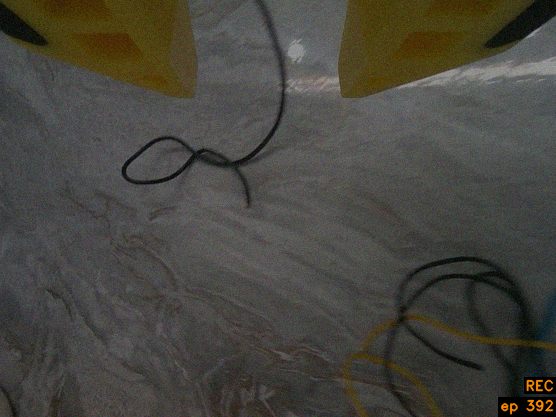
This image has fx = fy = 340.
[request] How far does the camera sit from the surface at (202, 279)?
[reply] 8 in
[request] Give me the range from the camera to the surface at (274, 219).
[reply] 7 in
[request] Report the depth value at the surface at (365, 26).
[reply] 3 in
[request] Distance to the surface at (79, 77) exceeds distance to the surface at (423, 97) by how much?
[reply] 5 in
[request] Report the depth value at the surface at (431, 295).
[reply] 6 in
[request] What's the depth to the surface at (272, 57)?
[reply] 7 in
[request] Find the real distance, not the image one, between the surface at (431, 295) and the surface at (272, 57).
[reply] 6 in
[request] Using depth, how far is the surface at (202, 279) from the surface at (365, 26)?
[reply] 6 in
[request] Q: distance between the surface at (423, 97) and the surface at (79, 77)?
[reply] 10 in
